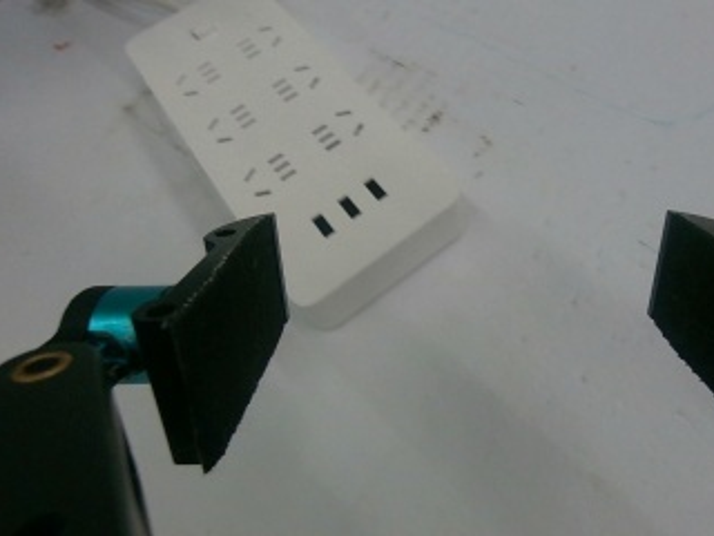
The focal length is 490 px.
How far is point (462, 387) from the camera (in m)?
0.200
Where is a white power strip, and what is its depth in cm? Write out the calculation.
Location: (304, 152)
Opposite edges: (221, 191), (368, 97)
Apparent size = sqrt((368 - 221)^2 + (191 - 97)^2) = 174 px
Real size ≈ 8.2 cm
Depth = focal length * real size / apparent size = 490 * 8.2 / 174 = 23.1 cm
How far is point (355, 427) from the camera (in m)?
0.199
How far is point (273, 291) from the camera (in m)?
0.105
